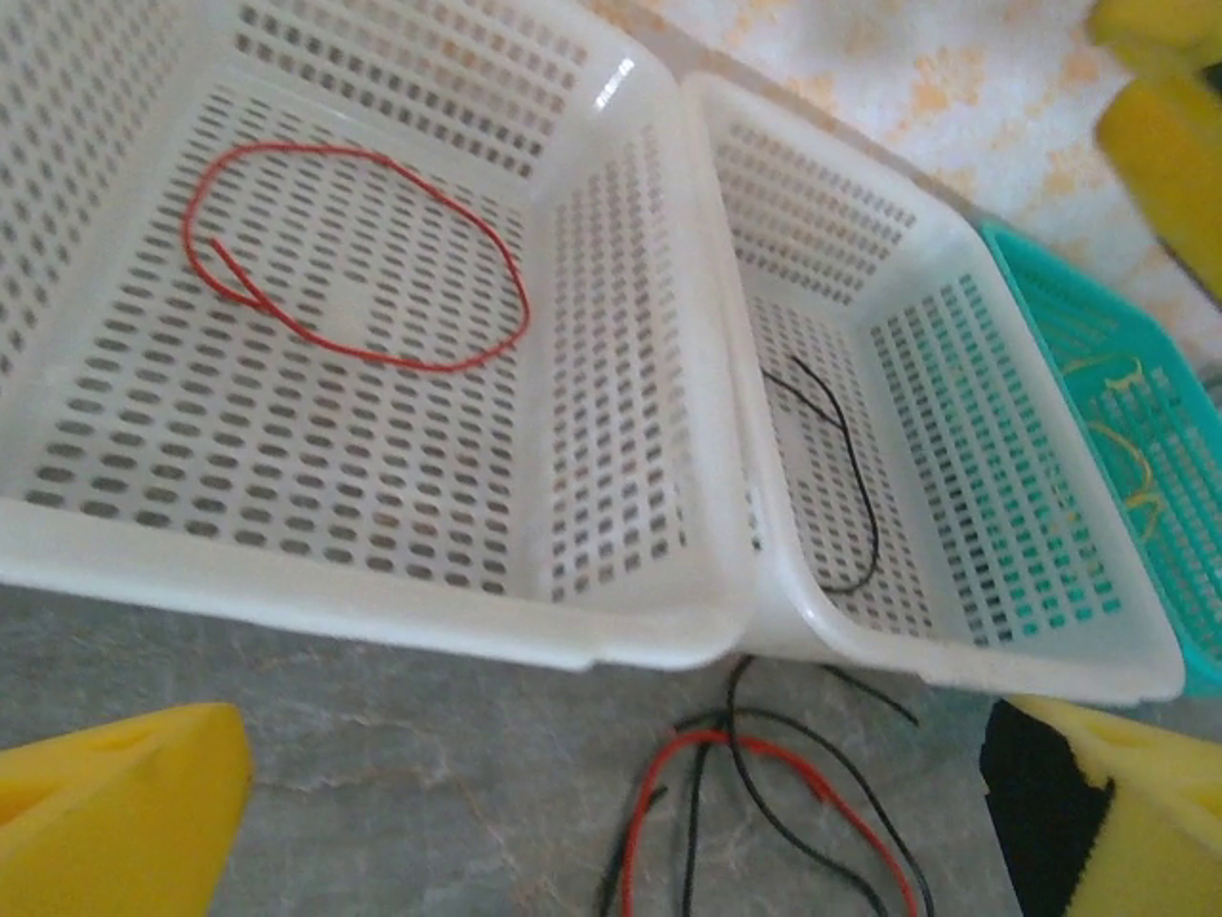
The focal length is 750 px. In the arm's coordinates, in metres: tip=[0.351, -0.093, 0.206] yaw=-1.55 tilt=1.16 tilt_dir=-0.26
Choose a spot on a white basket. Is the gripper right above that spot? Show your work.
White basket: pixel (524, 507)
Going straight down, the gripper lands at: (281, 893)
Gap right in the image ≈ 0.065 m
Gap up in the image ≈ 0.156 m
Image right, in the arm's axes = (cos(yaw), sin(yaw)) = (cos(-1.55), sin(-1.55)) = (0.021, -1.000)
Image up, in the arm's axes = (-sin(yaw), cos(yaw)) = (1.000, 0.021)
Move = gap right * image right + gap up * image up = 0.065 * (0.021, -1.000) + 0.156 * (1.000, 0.021) = (0.157, -0.062) m
Target = tip + move = (0.351, -0.093) + (0.157, -0.062) = (0.508, -0.155) m
Distance to move = sqrt(0.157^2 + (-0.062)^2) = 0.169 m
Lined up (within 0.02 m)? 0.169 >= 0.02, so no
